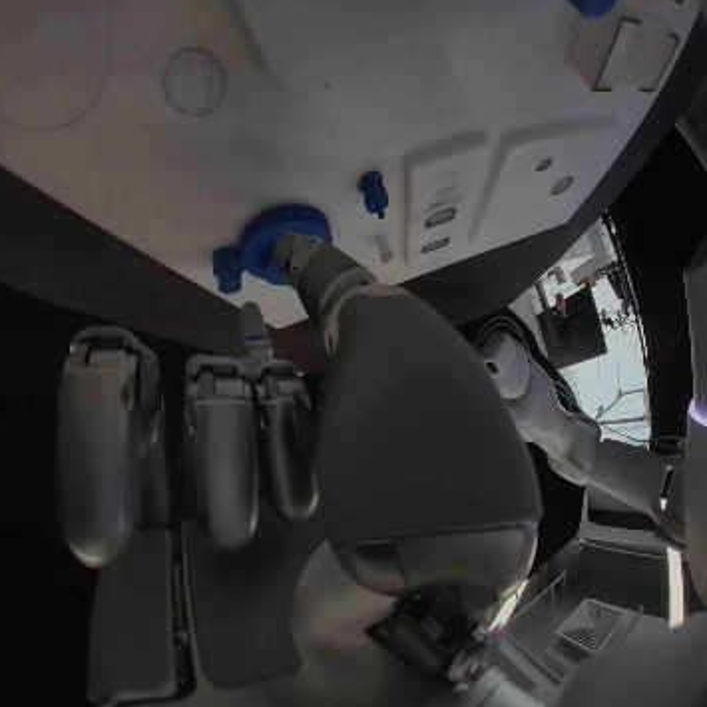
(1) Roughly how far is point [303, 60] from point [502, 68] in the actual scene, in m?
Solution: 0.095
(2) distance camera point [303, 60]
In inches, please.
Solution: 2.7
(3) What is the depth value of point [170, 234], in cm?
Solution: 12.3
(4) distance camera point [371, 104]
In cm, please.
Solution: 9.8
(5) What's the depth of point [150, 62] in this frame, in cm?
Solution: 4.9
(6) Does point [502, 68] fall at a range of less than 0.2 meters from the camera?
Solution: yes
